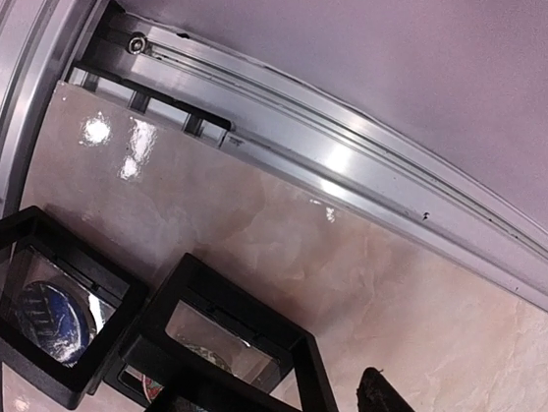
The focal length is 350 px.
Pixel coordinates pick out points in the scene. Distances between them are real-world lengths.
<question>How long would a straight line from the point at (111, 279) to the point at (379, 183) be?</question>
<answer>Measured point to point, the point at (111, 279) and the point at (379, 183) are 0.148 metres apart.</answer>
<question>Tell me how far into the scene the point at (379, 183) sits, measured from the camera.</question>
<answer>Relative to the camera, the point at (379, 183) sits at a depth of 0.191 metres.</answer>
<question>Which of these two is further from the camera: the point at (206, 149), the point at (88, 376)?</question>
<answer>Between the point at (206, 149) and the point at (88, 376), the greater distance from the camera belongs to the point at (206, 149).</answer>
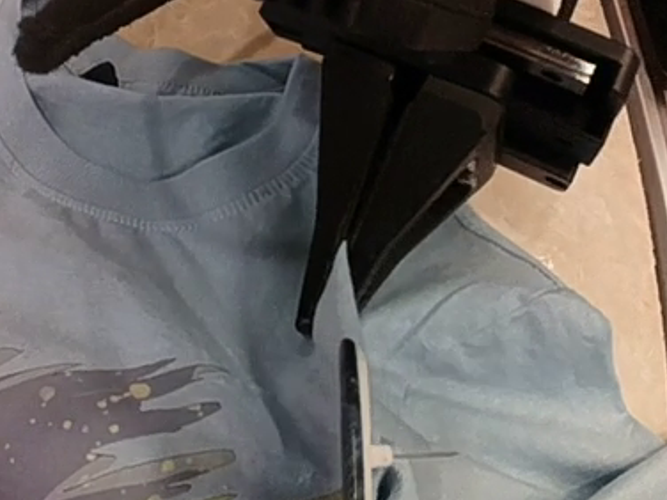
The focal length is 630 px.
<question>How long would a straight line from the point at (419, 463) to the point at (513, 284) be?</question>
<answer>Measured point to point, the point at (419, 463) and the point at (513, 284) are 0.066 metres apart.</answer>
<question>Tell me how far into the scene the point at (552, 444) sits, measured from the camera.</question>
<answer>Relative to the camera, the point at (552, 444) sits at a depth of 0.194 metres.</answer>
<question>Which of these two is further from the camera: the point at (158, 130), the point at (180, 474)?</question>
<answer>Between the point at (158, 130) and the point at (180, 474), the greater distance from the camera belongs to the point at (158, 130).</answer>
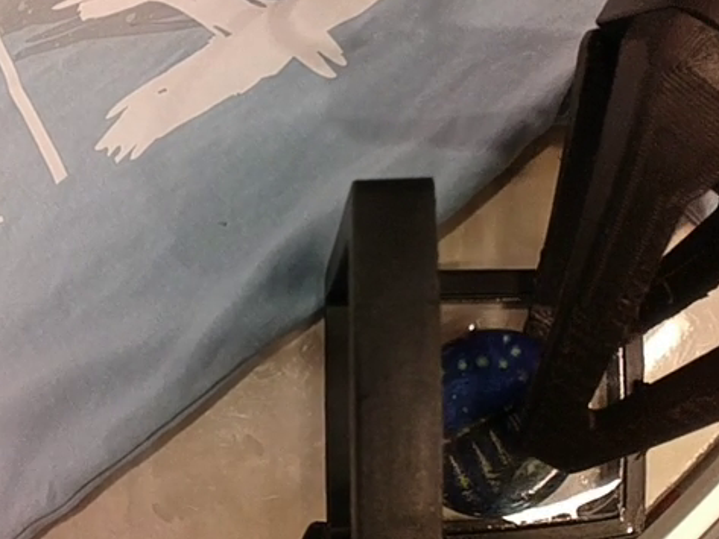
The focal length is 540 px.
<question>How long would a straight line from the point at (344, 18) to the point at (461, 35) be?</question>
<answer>Measured point to point, the point at (344, 18) and the point at (461, 35) are 0.036 metres apart.</answer>
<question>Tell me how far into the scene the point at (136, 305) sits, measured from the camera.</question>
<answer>Relative to the camera, the point at (136, 305) sits at a depth of 0.135 metres.</answer>
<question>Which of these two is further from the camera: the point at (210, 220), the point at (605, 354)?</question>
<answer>Between the point at (210, 220) and the point at (605, 354), the greater distance from the camera belongs to the point at (210, 220).</answer>
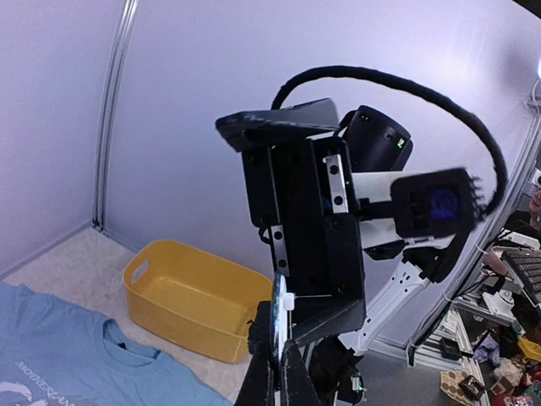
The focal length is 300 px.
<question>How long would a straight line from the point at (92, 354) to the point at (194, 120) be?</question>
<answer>Measured point to point, the point at (92, 354) and the point at (194, 120) are 0.568 metres apart.</answer>
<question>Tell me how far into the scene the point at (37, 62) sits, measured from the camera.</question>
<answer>Relative to the camera, the point at (37, 62) sits at a depth of 0.444 metres.</answer>
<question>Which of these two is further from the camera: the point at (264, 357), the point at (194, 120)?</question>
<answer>Between the point at (264, 357) and the point at (194, 120), the greater distance from the camera belongs to the point at (194, 120).</answer>
